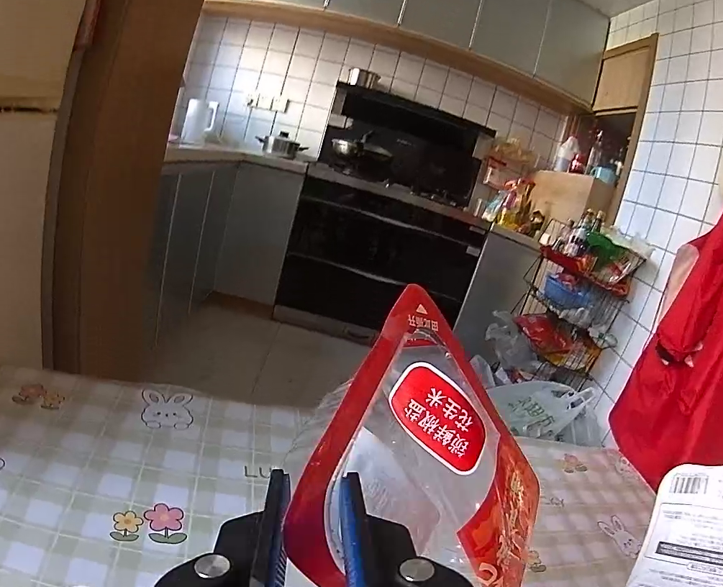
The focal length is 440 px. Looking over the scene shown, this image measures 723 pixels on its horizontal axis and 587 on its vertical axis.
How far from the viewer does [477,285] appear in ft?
6.977

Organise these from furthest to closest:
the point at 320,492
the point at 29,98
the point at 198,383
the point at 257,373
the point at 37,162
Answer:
the point at 257,373, the point at 198,383, the point at 37,162, the point at 29,98, the point at 320,492

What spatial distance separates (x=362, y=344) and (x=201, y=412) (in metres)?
1.678

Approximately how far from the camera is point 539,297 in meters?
1.747

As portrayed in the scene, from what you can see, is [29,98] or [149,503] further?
[29,98]

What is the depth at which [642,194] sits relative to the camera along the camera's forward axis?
5.161ft

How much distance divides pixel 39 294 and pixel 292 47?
2257 millimetres

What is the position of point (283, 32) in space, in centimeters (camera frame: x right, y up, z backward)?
(-40.8, 158.3, -228.5)

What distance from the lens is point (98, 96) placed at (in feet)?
1.899

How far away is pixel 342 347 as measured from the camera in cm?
213.8

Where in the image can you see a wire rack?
(582, 301)

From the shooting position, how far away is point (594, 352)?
1611 millimetres

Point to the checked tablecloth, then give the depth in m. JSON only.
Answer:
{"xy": [49, 503], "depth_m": 0.326}

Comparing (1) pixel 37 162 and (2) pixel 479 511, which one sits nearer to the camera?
(2) pixel 479 511

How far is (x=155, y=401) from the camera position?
55.0cm

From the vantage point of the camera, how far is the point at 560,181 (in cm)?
208.1

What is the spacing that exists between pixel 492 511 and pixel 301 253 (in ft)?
6.579

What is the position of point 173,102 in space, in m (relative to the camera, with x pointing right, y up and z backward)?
(-0.391, 0.434, -0.844)

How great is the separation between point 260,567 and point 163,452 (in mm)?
464
